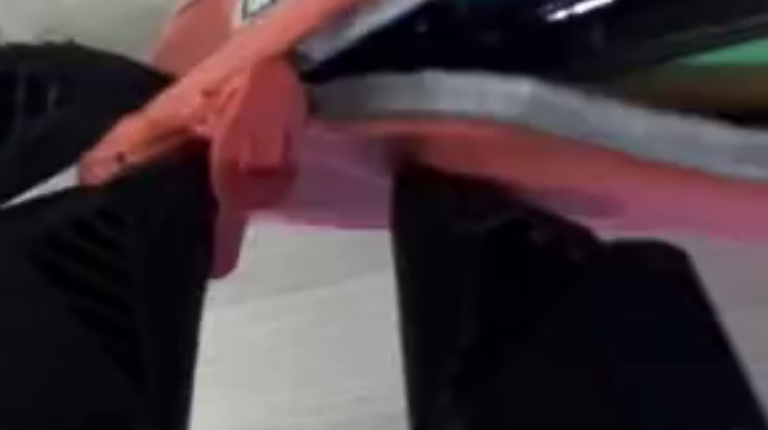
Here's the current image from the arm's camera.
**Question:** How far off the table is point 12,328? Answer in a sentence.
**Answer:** It's 190mm up.

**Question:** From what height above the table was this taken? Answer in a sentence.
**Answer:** The camera is at 262mm.

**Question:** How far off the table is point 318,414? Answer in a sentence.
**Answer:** It's 0mm up.

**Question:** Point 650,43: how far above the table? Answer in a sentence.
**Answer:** Its height is 36mm.

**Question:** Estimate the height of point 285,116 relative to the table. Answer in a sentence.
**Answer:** Its height is 109mm.

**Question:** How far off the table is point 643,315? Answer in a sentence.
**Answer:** It's 161mm up.

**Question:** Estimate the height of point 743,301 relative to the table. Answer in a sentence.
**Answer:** Its height is 0mm.

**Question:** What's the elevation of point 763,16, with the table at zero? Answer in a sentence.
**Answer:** Its height is 37mm.

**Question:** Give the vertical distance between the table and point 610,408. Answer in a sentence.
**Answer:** It's 175mm up.

